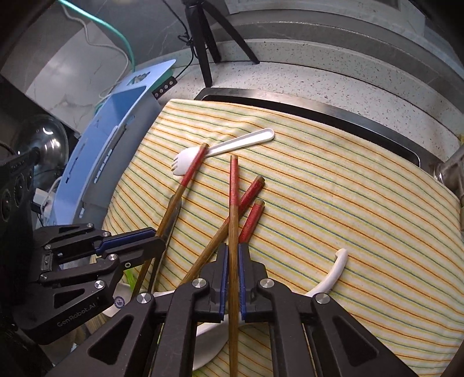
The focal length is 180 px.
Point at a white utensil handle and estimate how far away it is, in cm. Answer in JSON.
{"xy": [263, 135], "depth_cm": 15.7}
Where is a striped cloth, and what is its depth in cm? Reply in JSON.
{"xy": [335, 191], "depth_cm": 12.0}
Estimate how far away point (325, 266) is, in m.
0.108
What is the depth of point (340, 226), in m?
0.112
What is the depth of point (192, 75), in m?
0.310
